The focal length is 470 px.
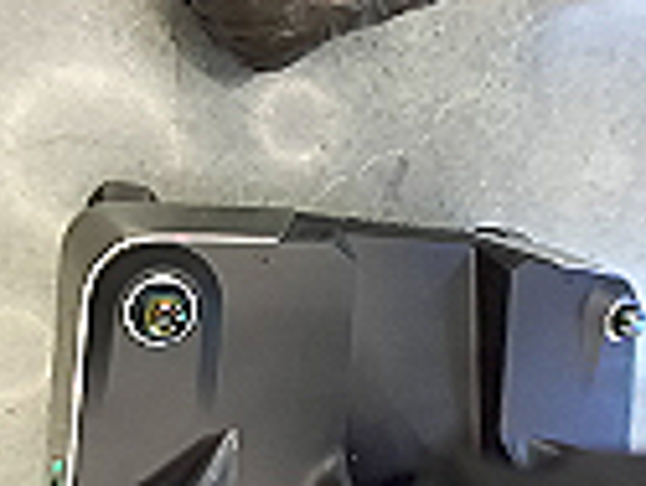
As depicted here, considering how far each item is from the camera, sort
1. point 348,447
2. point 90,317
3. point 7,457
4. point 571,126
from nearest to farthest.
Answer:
point 90,317 < point 348,447 < point 7,457 < point 571,126

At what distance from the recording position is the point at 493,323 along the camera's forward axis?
53.2cm

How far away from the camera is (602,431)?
1.960 feet

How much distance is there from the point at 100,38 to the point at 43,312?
1.159 ft

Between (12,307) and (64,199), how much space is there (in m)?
0.152

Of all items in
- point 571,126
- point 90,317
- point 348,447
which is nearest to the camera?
point 90,317

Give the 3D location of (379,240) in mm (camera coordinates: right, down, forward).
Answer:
(60, -3, 506)

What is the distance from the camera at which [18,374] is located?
1.927 ft

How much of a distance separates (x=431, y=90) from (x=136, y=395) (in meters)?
0.645

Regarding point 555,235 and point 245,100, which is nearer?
point 245,100

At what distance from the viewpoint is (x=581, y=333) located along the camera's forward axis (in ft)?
1.890

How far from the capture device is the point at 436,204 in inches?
32.14

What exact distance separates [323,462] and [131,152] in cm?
43.5

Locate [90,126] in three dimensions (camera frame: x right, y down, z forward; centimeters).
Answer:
(-29.0, -14.5, 57.0)

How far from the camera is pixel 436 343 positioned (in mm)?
522

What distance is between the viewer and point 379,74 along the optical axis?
0.727m

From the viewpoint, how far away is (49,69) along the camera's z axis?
1.787 feet

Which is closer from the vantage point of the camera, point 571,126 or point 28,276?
point 28,276

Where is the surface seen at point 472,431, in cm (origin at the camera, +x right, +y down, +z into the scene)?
(16.7, 21.2, 53.4)

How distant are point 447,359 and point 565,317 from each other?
0.157 m

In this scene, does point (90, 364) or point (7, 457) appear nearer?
point (90, 364)

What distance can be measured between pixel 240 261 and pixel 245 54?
27.5 cm

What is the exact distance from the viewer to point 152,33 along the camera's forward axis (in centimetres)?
58.3
